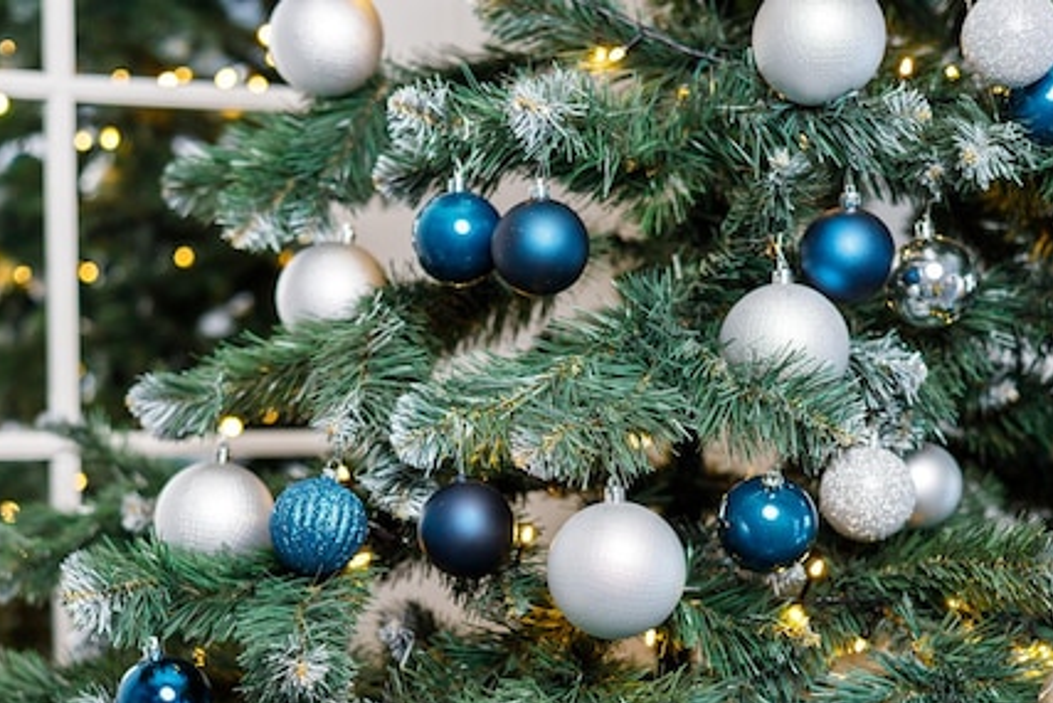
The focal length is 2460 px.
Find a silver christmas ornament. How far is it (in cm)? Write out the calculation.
Location: (615, 568)
Edges: (548, 588), (684, 548)
Size in the image = √((684 − 548)² + (588 − 548)²) = 142 px
Physical size ≈ 7.9 cm
Distance = focal length × physical size / size in the image = 2460 × 7.9 / 142 = 136.9 cm
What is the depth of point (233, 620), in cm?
142.3
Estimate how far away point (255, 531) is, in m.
1.49
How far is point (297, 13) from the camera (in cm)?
156.7
